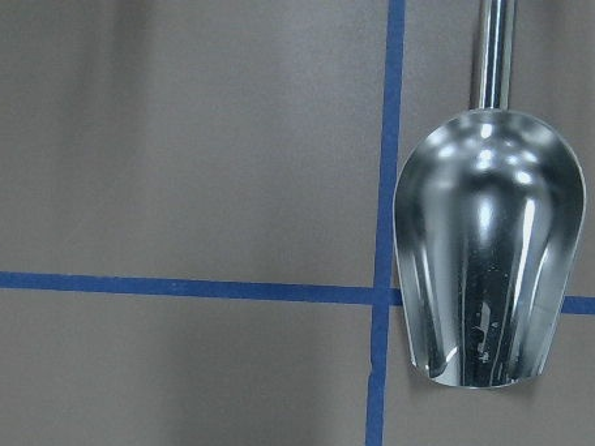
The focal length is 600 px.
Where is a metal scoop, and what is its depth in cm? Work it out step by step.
Location: (488, 194)
Edge pixels: (396, 194), (583, 194)
Size in pixels = 583 − 396 = 187 px
Physical size ≈ 9.3 cm
Depth = focal length × physical size ÷ size in pixels = 600 × 9.3 ÷ 187 = 29.8 cm
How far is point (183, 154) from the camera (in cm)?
35.9
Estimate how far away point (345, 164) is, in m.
0.351
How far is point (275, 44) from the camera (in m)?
0.357
